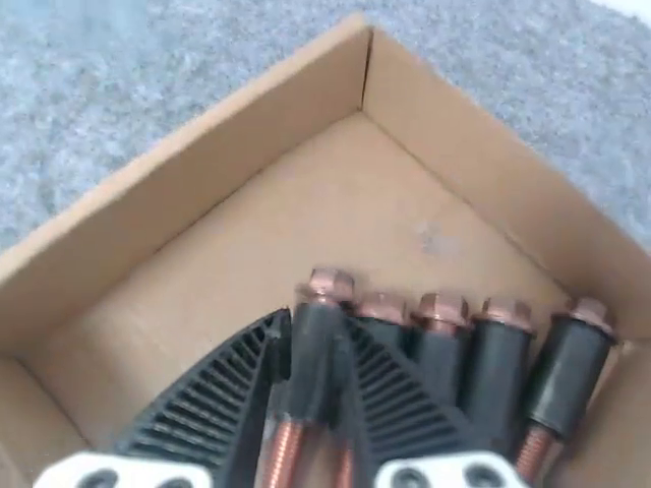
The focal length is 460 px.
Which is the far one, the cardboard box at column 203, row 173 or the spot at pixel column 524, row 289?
The spot at pixel column 524, row 289.

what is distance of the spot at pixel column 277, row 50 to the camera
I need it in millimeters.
193 mm.

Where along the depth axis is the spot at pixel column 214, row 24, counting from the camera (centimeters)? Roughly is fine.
20 cm.

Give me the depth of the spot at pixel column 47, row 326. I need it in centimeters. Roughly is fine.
13 cm.

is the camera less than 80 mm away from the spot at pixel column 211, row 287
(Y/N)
N.

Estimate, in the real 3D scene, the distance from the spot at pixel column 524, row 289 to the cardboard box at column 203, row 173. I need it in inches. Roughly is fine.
5 in.

